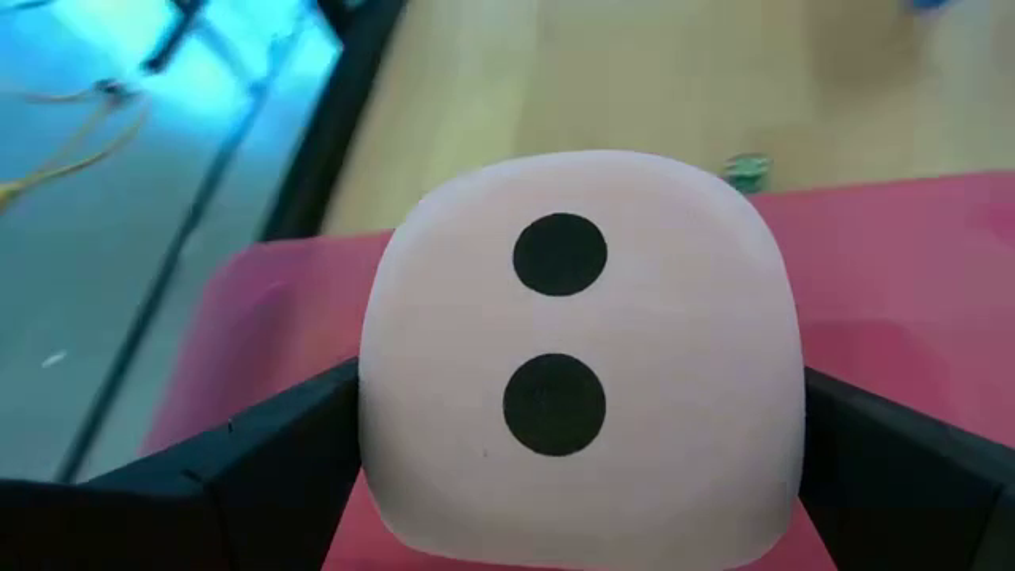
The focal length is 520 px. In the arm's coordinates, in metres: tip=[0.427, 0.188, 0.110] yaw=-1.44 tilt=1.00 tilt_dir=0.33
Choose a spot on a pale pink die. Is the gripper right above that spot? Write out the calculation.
Pale pink die: pixel (579, 357)
Spot straight below the gripper: (559, 379)
Offset right in the picture ≈ 0.007 m
Offset up in the picture ≈ -0.001 m
Picture right, in the arm's axes = (cos(yaw), sin(yaw)) = (cos(-1.44), sin(-1.44)) = (0.130, -0.991)
Picture up, in the arm's axes = (-sin(yaw), cos(yaw)) = (0.991, 0.130)
Move = offset right × picture right + offset up × picture up = 0.007 × (0.130, -0.991) + (-0.001) × (0.991, 0.130) = (0.000, -0.007) m
New position = tip + move = (0.427, 0.188) + (0.000, -0.007) = (0.427, 0.181) m
Length of the move = √(0.000² + (-0.007)²) = 0.007 m
Lined up (within 0.02 m)? 0.007 < 0.02, so yes
